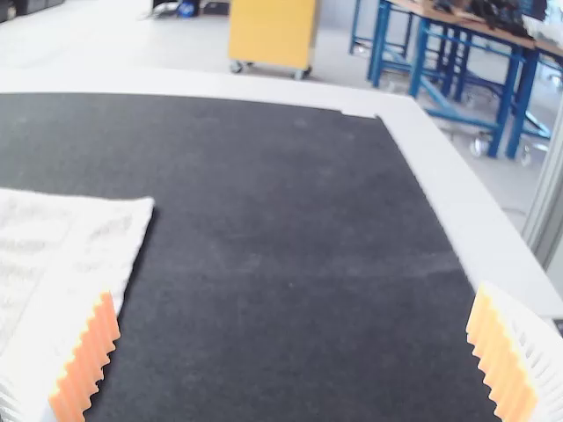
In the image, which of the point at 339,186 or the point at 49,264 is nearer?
the point at 49,264

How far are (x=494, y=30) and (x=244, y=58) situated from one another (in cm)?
206.4

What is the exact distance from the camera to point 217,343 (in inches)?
13.94

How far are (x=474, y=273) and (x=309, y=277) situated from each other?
194mm

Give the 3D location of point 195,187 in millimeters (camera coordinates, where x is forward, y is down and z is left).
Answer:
(559, -39, 108)

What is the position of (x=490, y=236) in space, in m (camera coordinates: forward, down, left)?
(0.574, 0.019, -0.259)

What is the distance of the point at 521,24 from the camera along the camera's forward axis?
268.8 cm

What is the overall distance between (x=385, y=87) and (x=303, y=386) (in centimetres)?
432.9

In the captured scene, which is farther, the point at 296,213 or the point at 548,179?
the point at 548,179

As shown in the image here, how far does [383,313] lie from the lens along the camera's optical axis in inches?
16.07

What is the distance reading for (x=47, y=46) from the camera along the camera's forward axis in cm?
438.2

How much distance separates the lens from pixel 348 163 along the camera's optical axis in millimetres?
674

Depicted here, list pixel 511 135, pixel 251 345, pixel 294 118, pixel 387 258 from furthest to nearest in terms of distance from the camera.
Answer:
pixel 511 135 → pixel 294 118 → pixel 387 258 → pixel 251 345

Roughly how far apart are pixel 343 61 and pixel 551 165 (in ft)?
14.70

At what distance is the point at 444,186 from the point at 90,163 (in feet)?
1.63

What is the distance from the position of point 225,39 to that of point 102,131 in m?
4.80

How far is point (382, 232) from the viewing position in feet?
1.72

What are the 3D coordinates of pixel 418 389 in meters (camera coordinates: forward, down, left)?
(0.333, 0.126, -0.098)

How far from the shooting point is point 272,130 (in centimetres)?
75.0

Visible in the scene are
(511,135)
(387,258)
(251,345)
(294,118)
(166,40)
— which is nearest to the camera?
(251,345)

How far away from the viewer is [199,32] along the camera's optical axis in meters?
5.34

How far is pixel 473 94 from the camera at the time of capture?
471.9 centimetres

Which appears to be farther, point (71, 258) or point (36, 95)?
point (36, 95)
